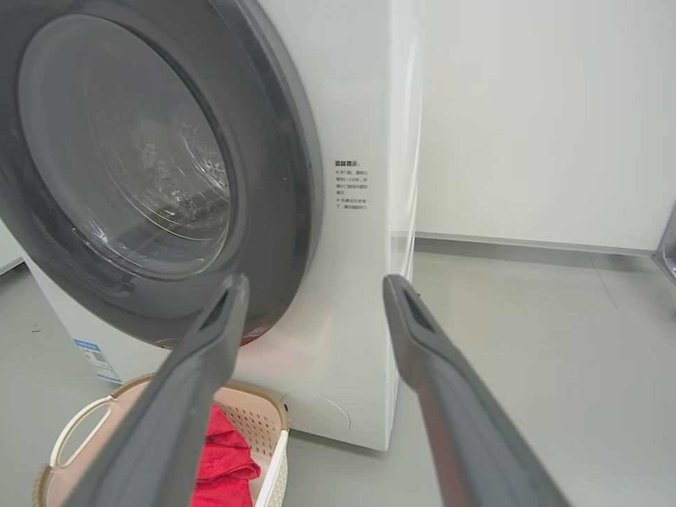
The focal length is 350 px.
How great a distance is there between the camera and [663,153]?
729 millimetres

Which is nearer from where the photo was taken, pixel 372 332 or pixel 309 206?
pixel 309 206

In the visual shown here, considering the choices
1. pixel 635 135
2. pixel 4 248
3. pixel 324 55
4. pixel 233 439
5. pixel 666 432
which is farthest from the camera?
pixel 4 248

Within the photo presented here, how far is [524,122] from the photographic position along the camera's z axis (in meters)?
0.769

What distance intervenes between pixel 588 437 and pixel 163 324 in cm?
64.2

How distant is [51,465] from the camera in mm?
346

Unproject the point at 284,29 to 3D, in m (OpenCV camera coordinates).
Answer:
(-0.039, -0.163, 0.257)

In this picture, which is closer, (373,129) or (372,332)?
(373,129)

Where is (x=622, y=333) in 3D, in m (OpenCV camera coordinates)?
(0.569, 0.161, 0.721)

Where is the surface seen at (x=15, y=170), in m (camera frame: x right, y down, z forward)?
(-0.398, -0.106, 0.385)

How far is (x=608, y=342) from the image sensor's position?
0.702m

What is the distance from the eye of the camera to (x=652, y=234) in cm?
81.7

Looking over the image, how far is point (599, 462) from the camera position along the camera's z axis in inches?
19.41

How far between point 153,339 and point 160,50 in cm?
32.6

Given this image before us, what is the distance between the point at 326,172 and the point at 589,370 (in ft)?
2.101

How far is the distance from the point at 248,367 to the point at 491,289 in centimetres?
64.3

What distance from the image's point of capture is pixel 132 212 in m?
0.442

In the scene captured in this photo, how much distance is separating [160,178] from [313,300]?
241 millimetres

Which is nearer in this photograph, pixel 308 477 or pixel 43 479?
pixel 43 479

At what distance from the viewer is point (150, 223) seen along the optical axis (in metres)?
0.444

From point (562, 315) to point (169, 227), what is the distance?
79.9 centimetres

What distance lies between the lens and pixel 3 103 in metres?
0.342

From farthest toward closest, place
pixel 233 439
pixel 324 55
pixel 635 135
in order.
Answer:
pixel 635 135 > pixel 233 439 > pixel 324 55
